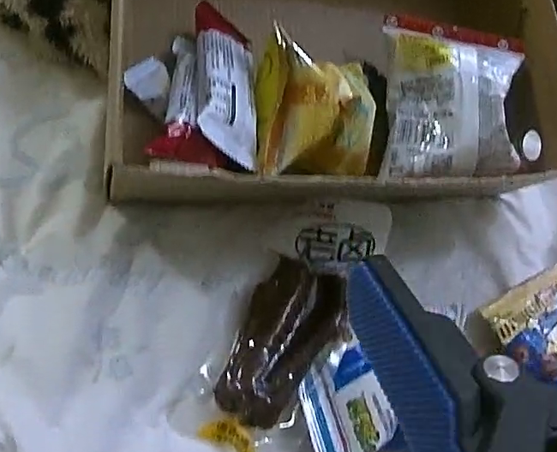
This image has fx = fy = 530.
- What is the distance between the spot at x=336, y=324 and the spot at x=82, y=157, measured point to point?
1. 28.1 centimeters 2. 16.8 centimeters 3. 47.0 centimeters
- 2
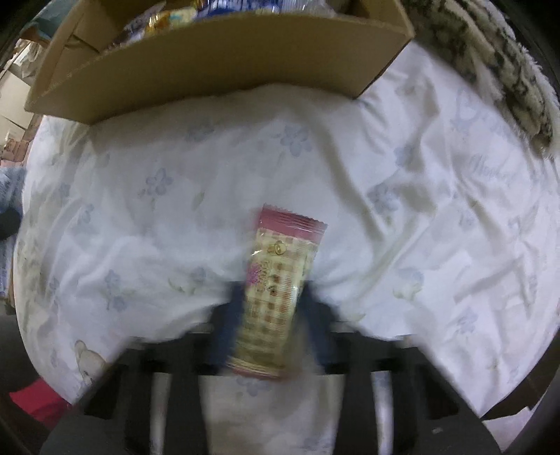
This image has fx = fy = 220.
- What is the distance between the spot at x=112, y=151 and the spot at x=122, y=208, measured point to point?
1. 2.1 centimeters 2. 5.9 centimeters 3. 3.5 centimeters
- 2
